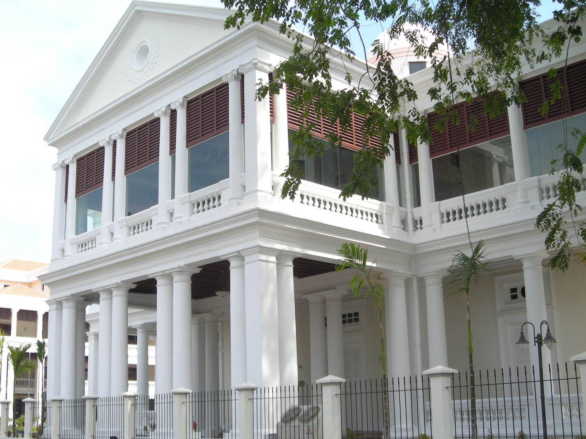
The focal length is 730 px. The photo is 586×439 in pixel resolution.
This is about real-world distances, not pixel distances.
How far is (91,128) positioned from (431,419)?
1386cm

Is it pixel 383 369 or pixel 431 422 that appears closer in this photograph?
pixel 431 422

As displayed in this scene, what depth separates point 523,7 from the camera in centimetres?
1108

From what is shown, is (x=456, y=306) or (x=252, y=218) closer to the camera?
(x=252, y=218)

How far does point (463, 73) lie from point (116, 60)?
9.46 m

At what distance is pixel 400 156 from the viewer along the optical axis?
63.2 feet

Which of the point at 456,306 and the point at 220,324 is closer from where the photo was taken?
the point at 456,306

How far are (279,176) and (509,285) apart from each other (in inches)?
293

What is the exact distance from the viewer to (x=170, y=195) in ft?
58.5

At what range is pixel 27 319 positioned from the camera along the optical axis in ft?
161

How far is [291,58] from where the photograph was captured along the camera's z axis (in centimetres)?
1190

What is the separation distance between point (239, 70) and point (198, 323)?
10.5 m

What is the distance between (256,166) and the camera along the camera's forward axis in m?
15.4

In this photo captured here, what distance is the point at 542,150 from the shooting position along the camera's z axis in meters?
16.9

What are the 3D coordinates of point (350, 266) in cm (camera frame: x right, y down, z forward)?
(123, 101, 1560)

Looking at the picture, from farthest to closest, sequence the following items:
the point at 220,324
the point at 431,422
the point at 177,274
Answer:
the point at 220,324 > the point at 177,274 > the point at 431,422

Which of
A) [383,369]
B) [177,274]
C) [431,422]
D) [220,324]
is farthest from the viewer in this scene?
[220,324]

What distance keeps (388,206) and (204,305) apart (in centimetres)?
828

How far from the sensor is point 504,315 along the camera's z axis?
18490 mm

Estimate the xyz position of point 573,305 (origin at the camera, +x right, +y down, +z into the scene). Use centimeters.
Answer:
(659, 202, 1724)

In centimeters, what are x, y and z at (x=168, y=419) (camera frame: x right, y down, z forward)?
(-275, 442, 1596)

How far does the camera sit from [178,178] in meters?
17.5

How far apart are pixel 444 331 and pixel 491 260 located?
2.06m
